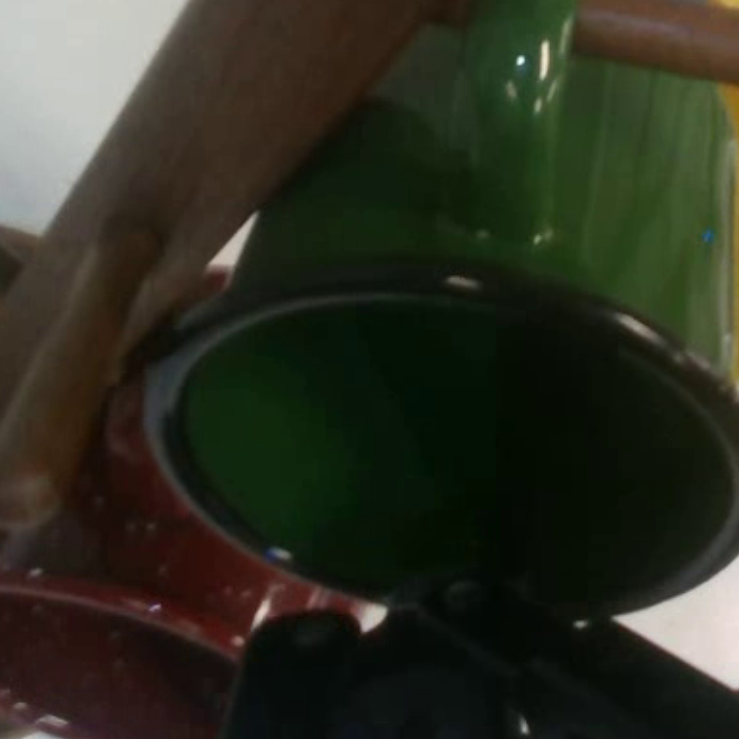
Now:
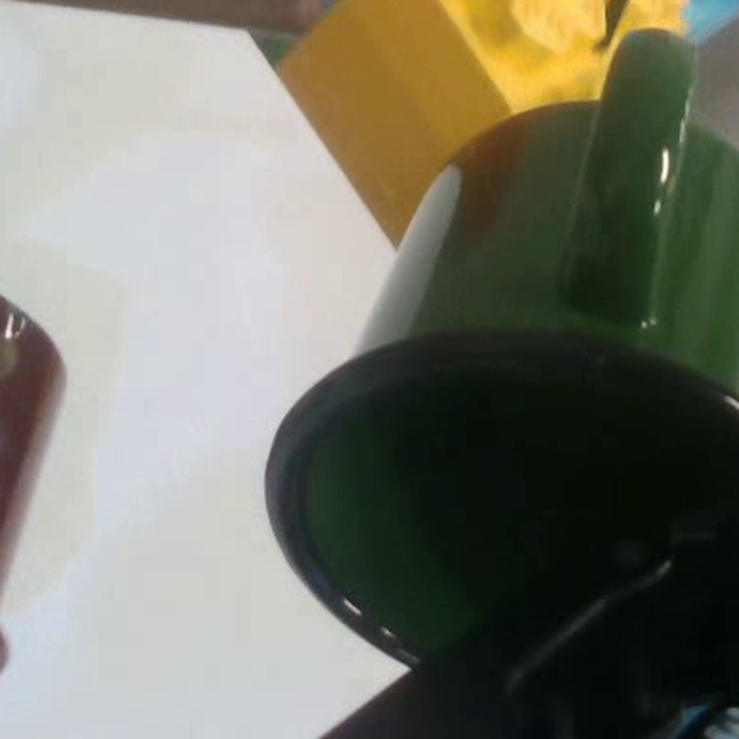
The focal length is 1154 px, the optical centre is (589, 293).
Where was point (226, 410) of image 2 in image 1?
hidden
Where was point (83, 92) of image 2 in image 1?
hidden
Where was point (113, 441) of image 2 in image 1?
hidden
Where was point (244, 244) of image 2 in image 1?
hidden
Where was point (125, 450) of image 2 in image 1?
hidden
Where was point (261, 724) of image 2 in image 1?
out of view
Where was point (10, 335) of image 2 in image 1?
hidden
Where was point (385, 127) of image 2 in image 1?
hidden
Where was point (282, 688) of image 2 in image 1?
out of view
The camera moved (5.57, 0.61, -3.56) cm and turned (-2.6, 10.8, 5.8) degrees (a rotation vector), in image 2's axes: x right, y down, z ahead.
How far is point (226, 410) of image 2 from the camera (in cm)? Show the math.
Same point in image 1: hidden, so can't triangulate
Depth by eye ≈ 49.4 cm
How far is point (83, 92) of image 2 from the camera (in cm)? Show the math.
Same point in image 1: hidden, so can't triangulate
Depth by eye ≈ 51.4 cm
